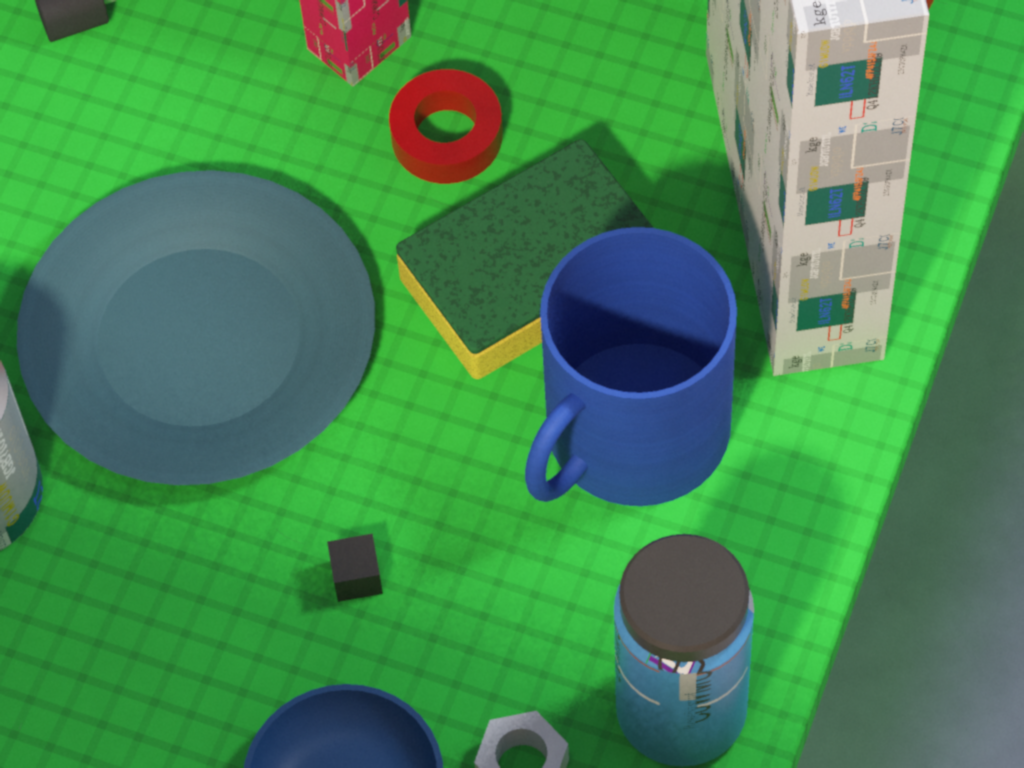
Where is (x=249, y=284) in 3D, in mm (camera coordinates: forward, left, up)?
(1705, 133, 50)

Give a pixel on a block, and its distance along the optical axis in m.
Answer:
[355,567], 1.609 m

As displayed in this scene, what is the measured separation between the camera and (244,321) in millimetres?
1695

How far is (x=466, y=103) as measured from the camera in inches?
68.55

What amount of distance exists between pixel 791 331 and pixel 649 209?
0.414 ft

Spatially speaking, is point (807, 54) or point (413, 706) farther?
point (413, 706)

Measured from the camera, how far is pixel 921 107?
1745 millimetres

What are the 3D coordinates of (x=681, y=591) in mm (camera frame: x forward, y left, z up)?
(1472, -74, -91)

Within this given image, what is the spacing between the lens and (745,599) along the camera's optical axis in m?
1.470

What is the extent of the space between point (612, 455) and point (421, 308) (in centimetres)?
15.5

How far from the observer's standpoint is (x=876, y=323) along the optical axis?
164.1cm

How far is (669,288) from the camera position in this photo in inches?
63.99

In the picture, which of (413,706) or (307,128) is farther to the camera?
(307,128)

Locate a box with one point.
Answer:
(819, 162)

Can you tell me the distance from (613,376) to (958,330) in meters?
0.887

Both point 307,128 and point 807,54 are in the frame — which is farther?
point 307,128

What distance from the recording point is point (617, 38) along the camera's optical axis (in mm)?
1772

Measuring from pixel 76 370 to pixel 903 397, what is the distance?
412 mm

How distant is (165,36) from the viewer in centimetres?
178.3
